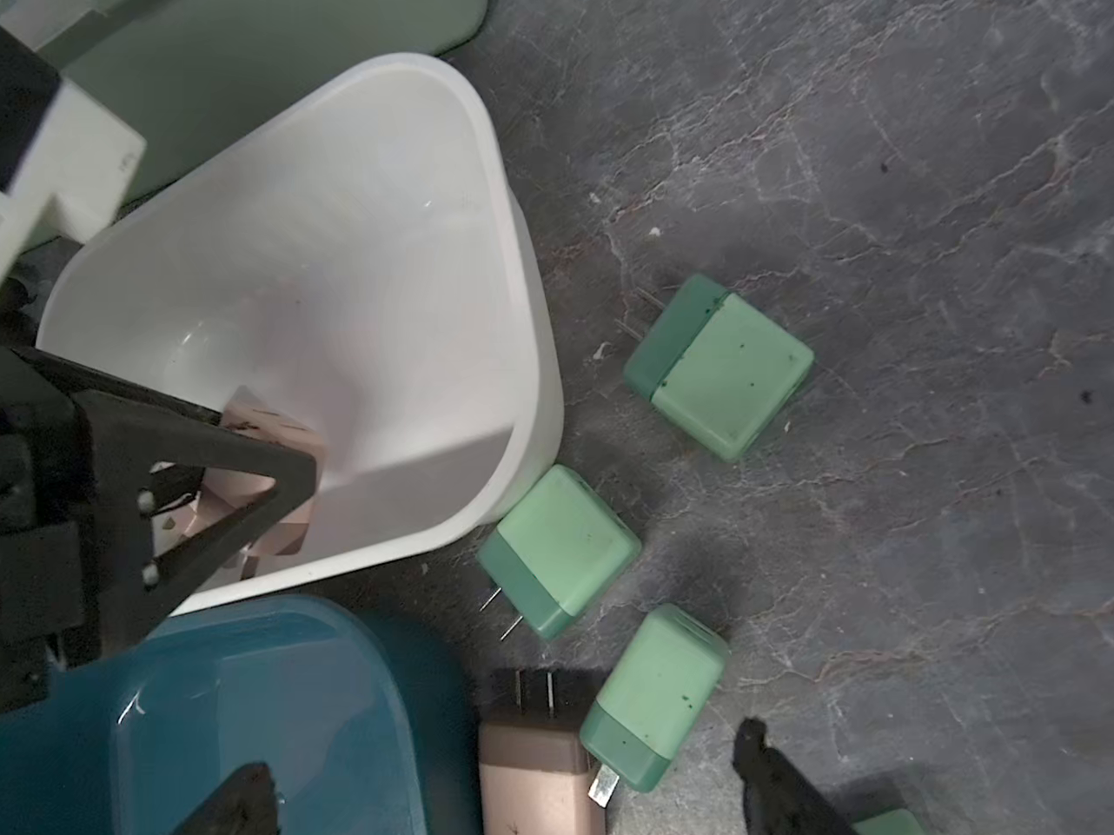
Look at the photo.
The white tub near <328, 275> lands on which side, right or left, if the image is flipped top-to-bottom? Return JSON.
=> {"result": "left"}
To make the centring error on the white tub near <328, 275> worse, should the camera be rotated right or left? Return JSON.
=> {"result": "right"}
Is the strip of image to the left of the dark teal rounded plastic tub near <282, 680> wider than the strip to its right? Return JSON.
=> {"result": "no"}
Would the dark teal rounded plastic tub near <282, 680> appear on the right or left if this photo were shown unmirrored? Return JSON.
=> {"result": "left"}
